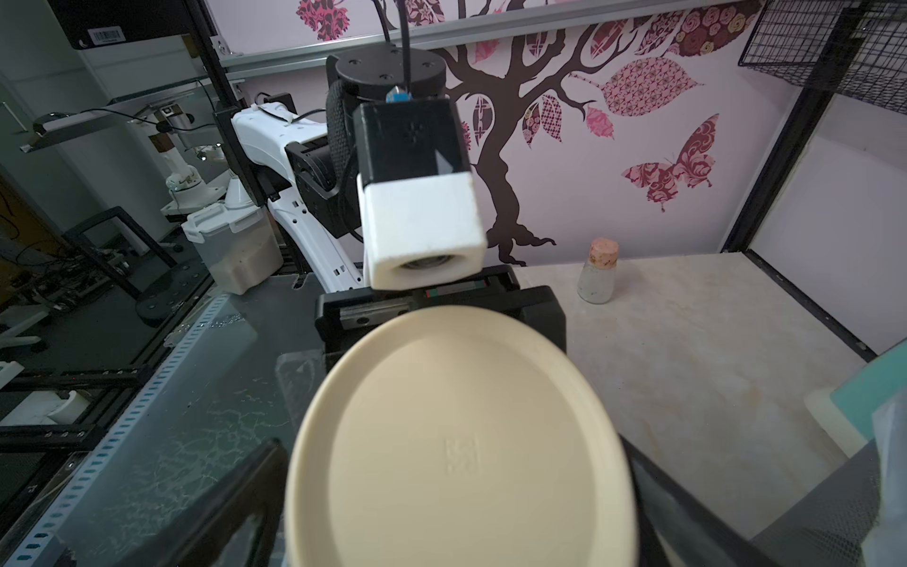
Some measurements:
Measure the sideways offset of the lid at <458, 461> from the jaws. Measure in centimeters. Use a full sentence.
Taken left-right from the claw, the lid at <458, 461> is located 0.4 cm right.

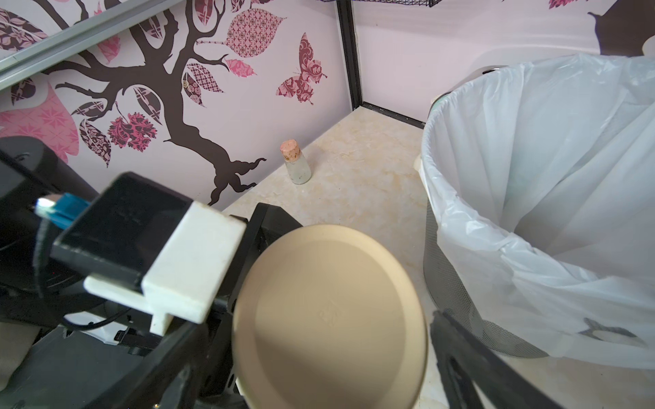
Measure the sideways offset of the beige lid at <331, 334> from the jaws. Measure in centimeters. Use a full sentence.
Taken left-right from the claw, the beige lid at <331, 334> is located 0.4 cm right.

